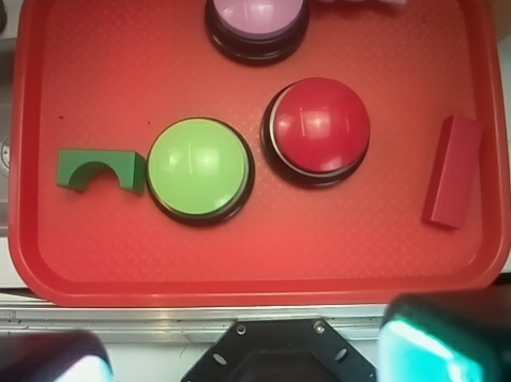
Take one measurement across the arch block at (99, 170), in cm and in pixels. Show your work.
Real span ≈ 6.4 cm
Opposite edges: (58, 170), (145, 171)
Span in pixels = √((145 - 58)² + (171 - 170)²) = 87 px
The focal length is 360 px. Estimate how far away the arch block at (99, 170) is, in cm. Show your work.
Distance from the camera = focal length · real span / span in pixels = 360 · 6.4 / 87 = 26.5 cm
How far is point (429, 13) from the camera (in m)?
0.307
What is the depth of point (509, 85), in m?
0.321
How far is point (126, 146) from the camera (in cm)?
29.3
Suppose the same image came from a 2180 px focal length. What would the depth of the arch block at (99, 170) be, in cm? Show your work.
Distance from the camera = focal length · real span / span in pixels = 2180 · 6.4 / 87 = 160.4 cm
